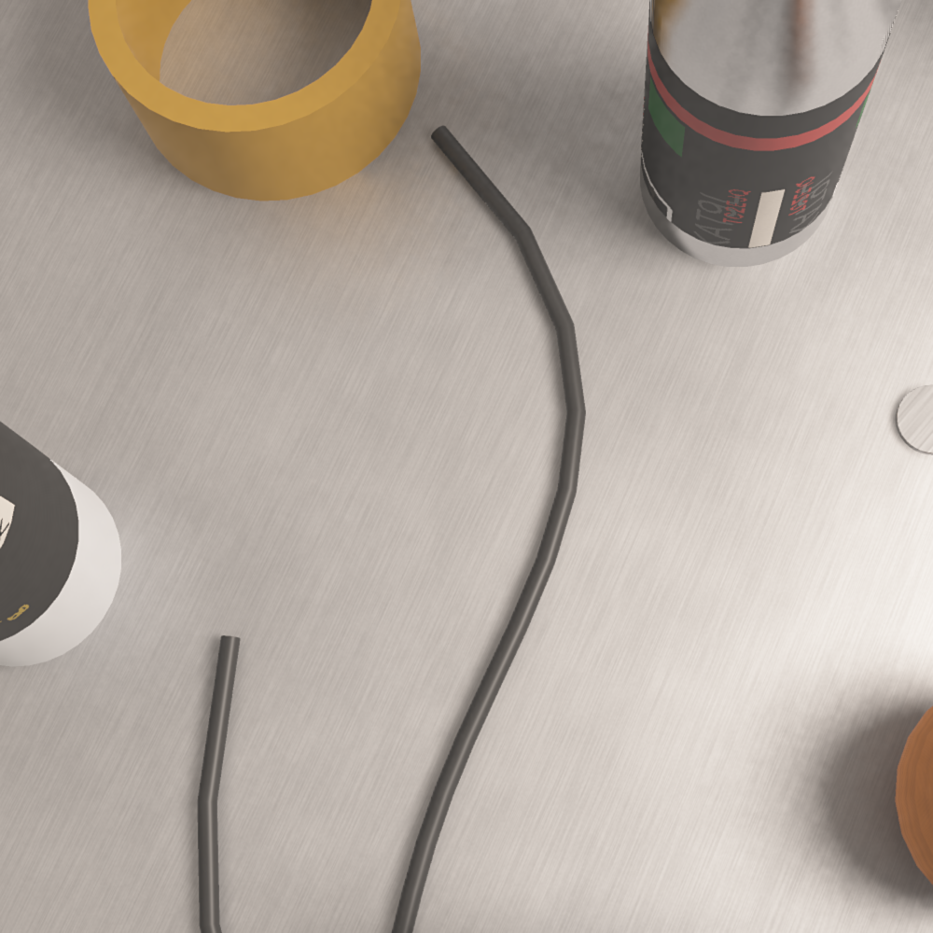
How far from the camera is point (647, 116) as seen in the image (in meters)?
0.430

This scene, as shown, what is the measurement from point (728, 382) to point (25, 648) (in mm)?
215

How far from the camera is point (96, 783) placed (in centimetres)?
45.4

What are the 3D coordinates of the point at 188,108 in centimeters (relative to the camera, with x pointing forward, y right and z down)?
(45.0, -7.9, -10.1)

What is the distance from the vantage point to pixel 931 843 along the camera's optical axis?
39.0 cm

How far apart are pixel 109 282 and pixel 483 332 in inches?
4.63

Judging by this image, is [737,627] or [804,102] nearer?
[804,102]

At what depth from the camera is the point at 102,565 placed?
0.451 metres

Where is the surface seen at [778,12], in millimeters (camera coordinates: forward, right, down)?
(351, 69, -100)

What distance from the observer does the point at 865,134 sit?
48.3 centimetres

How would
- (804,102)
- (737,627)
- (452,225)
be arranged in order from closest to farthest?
(804,102), (737,627), (452,225)

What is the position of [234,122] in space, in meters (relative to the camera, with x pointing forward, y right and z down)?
(0.448, -0.065, -0.097)

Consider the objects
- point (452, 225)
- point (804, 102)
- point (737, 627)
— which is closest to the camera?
point (804, 102)

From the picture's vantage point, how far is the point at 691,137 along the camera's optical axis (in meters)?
0.406

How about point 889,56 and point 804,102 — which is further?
point 889,56

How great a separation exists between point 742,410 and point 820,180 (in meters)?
0.072

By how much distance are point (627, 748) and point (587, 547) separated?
0.192 ft

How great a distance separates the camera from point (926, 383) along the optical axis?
0.463 metres

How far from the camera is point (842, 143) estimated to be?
16.33 inches

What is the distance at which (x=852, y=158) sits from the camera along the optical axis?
482mm

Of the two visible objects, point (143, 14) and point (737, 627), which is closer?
point (737, 627)

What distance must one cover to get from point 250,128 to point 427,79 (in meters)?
0.076

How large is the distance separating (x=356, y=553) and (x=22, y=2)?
21.7cm
